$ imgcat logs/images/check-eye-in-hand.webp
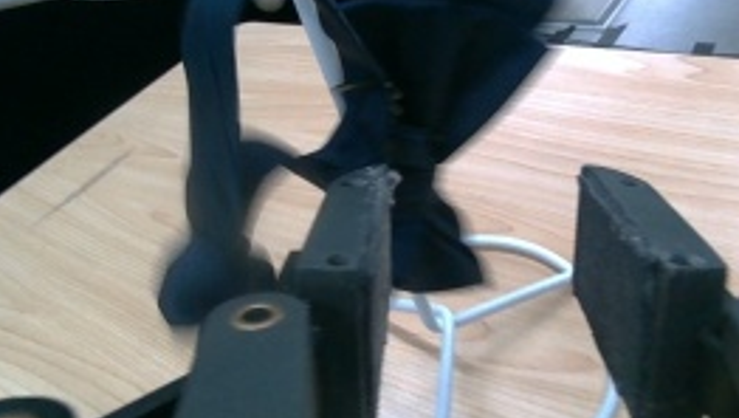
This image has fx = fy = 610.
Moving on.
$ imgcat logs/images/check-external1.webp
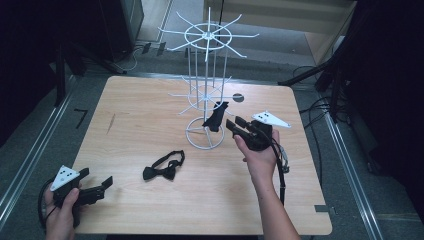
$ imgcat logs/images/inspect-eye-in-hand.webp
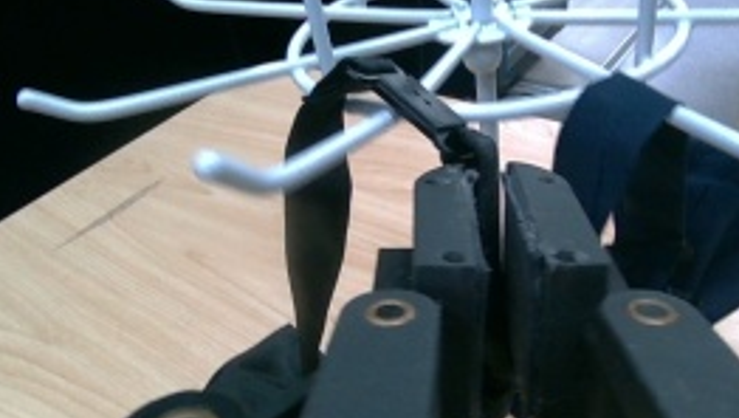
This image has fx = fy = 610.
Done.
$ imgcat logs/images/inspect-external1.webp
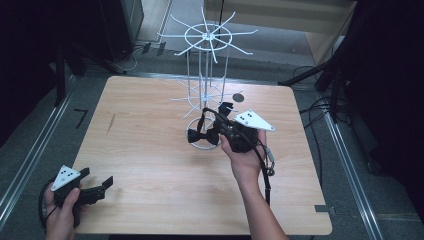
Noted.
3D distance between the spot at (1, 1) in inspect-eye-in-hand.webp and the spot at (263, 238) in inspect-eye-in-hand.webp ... 781 mm
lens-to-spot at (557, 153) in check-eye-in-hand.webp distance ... 352 mm
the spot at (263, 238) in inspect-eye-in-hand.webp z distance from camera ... 420 mm
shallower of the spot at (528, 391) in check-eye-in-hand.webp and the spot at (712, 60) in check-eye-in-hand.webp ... the spot at (528, 391) in check-eye-in-hand.webp
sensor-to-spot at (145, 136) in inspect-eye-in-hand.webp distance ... 557 mm
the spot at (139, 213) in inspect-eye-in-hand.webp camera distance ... 468 mm
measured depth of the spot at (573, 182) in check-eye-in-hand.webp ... 331 mm
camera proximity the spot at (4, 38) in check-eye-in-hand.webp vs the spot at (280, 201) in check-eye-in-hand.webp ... the spot at (280, 201) in check-eye-in-hand.webp
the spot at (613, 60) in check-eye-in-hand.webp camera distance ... 406 mm
